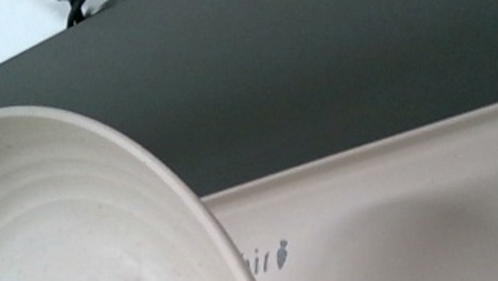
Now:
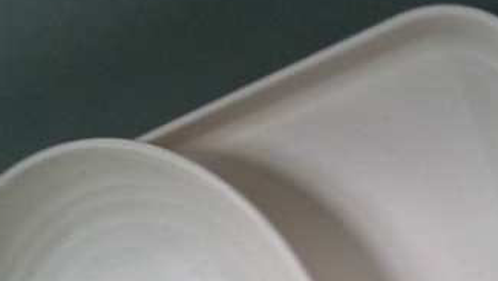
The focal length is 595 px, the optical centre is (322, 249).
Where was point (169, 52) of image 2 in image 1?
[359, 95]
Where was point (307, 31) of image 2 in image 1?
[460, 91]
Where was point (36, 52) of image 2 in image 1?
[255, 85]
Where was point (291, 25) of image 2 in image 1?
[449, 86]
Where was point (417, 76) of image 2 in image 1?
out of view
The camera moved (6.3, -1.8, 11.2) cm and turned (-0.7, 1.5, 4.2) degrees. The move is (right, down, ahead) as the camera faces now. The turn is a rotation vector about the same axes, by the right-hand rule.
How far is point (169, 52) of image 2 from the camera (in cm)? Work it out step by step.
Same point in image 1: (359, 95)
Lens distortion: small
With the camera's turn undone = (359, 95) rotated by (0.7, -1.5, -4.2) degrees = (332, 86)
Parallax in x = 332 - 169 = 163 px
Pixels from centre = 332 - 322 = 10 px
Depth = (focal length * move right - pixels from centre * move ahead) / parallax = (595 * 6.3 - 10 * 11.2) / 163 = (3748.5 - 112) / 163 = 3636.5 / 163 = 22.3 cm
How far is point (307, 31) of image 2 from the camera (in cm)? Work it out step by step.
Same point in image 1: (460, 91)
Lens distortion: small
With the camera's turn undone = (460, 91) rotated by (0.7, -1.5, -4.2) degrees = (432, 75)
Parallax in x = 432 - 307 = 125 px
Pixels from centre = 432 - 322 = 110 px
Depth = (focal length * move right - pixels from centre * move ahead) / parallax = (595 * 6.3 - 110 * 11.2) / 125 = (3748.5 - 1232) / 125 = 2516.5 / 125 = 20.1 cm
